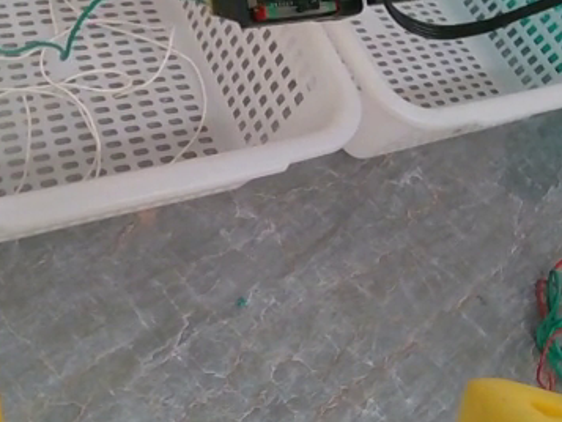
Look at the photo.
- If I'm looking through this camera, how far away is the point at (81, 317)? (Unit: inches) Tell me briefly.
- Looks like 13.7 in.
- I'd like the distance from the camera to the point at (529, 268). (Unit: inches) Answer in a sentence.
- I'd estimate 18.7 in.
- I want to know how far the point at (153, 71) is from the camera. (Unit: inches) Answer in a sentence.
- It's roughly 17.3 in from the lens.
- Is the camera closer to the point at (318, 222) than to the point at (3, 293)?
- No
